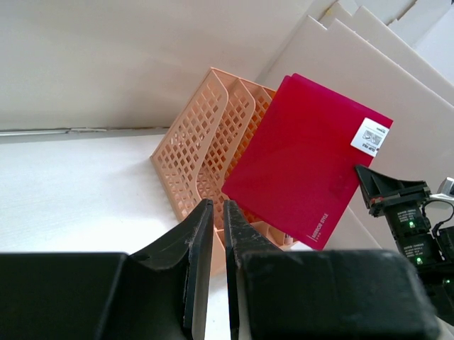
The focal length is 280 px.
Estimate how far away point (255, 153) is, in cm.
58.1
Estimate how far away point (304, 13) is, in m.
0.803
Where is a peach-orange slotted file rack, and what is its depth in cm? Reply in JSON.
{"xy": [203, 144], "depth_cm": 54.9}
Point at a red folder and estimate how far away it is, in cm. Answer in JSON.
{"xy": [294, 178], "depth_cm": 55.5}
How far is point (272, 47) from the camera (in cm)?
84.2
